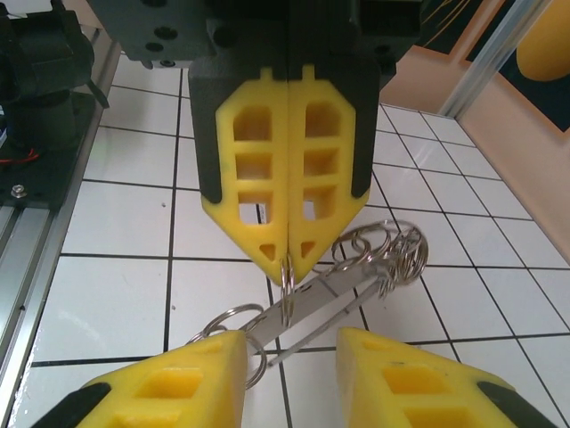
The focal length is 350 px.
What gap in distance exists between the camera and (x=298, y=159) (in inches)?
3.96

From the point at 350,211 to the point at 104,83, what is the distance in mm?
527

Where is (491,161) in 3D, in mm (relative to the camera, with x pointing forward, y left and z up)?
(714, -422, 114)

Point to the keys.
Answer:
(312,303)

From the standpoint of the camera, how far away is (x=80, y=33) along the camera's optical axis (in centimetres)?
32.6

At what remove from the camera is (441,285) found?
0.44 metres

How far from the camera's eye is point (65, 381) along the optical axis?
0.26m

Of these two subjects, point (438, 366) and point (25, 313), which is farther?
point (25, 313)

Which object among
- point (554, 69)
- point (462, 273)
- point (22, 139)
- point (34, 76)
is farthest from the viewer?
point (554, 69)

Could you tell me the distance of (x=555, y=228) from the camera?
60.9 centimetres

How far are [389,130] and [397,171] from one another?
126 millimetres

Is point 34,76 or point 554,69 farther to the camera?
point 554,69

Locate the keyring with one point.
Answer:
(287, 275)

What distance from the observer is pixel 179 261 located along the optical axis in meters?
0.35

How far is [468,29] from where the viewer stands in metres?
0.71

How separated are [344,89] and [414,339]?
34.6cm

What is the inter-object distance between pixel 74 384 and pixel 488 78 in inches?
35.33

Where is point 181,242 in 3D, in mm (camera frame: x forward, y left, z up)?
(370, 109, -26)

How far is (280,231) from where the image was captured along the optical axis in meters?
0.11
